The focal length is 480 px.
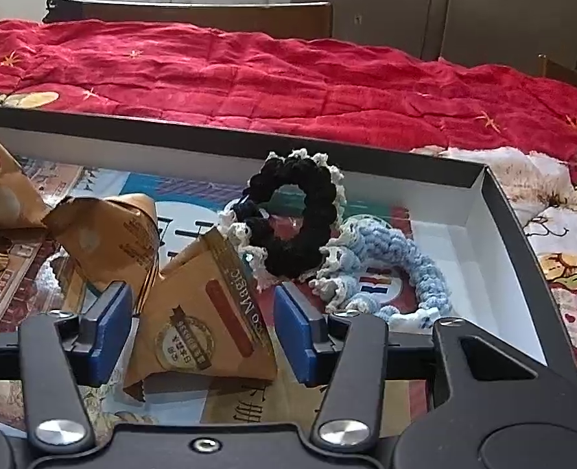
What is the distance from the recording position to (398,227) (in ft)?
0.814

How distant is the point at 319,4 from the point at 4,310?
623 mm

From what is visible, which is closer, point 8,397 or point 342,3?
point 8,397

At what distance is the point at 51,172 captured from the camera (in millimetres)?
254

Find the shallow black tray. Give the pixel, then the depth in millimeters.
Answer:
[495, 216], 233 millimeters

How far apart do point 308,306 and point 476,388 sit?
0.053 meters

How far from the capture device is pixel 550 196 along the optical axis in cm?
30.9

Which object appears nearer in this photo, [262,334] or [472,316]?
[262,334]

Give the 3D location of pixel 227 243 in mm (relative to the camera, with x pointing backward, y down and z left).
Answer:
(-158, 3, 20)

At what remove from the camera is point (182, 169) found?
26.1cm

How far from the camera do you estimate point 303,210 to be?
0.238 metres

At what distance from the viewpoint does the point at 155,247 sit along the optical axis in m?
0.195

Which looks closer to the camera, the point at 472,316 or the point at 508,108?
the point at 472,316

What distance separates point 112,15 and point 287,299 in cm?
70.6

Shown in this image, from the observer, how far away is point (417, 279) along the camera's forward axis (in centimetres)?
20.7

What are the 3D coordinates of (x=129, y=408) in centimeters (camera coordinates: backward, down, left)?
(-15.4, 6.2, 5.2)

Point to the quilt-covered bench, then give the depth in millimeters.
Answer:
(208, 71), 408 millimeters

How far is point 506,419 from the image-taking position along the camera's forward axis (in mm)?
61

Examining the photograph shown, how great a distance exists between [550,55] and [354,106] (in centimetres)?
119.4
